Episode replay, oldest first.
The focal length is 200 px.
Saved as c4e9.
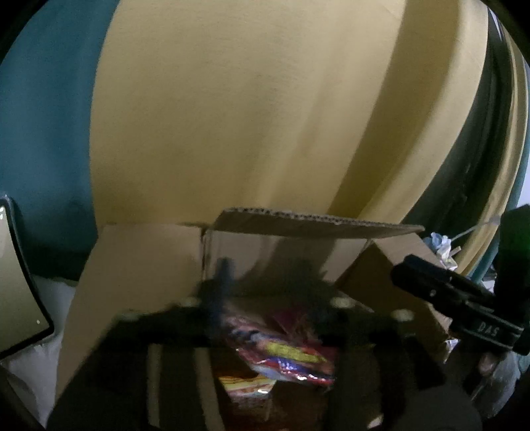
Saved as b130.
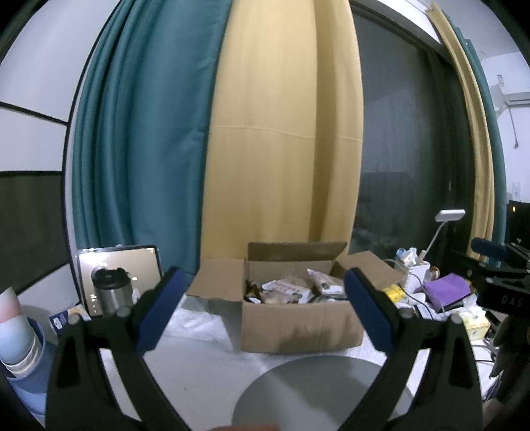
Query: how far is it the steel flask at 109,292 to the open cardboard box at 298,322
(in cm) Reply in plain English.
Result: ~36.3 centimetres
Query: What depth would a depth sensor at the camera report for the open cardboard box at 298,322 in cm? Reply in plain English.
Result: Around 34.3 centimetres.
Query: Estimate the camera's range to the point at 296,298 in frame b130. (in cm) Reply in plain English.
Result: 43.1 centimetres from the camera.
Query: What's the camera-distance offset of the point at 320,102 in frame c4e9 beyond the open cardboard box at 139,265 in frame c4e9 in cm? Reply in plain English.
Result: 4.8 centimetres.
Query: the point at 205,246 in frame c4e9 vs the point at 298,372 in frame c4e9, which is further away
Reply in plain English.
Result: Farther: the point at 205,246 in frame c4e9
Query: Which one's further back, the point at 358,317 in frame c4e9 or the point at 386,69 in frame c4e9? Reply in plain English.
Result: My answer is the point at 386,69 in frame c4e9.
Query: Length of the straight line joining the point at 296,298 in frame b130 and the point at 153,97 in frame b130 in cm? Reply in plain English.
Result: Somewhere around 63.3 centimetres.
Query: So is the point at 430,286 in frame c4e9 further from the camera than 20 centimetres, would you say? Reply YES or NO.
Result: NO
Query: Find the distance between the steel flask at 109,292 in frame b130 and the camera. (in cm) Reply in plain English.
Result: 27.5 centimetres from the camera.
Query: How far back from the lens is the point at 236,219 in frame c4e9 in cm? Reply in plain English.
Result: Maybe 15.4 centimetres.
